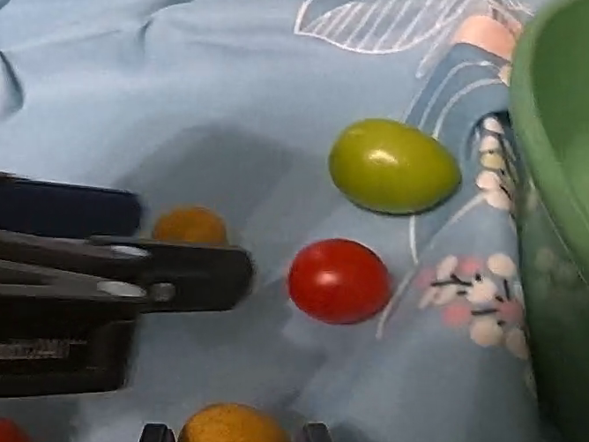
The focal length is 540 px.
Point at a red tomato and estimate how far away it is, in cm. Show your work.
Position in the image: (338, 281)
Edges: (287, 281), (390, 281)
Span in pixels = 390 - 287 = 103 px
Physical span ≈ 3.1 cm
Distance = focal length × physical span / span in pixels = 540 × 3.1 / 103 = 16.3 cm
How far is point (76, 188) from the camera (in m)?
0.173
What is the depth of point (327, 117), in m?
0.225
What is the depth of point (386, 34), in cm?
23.1
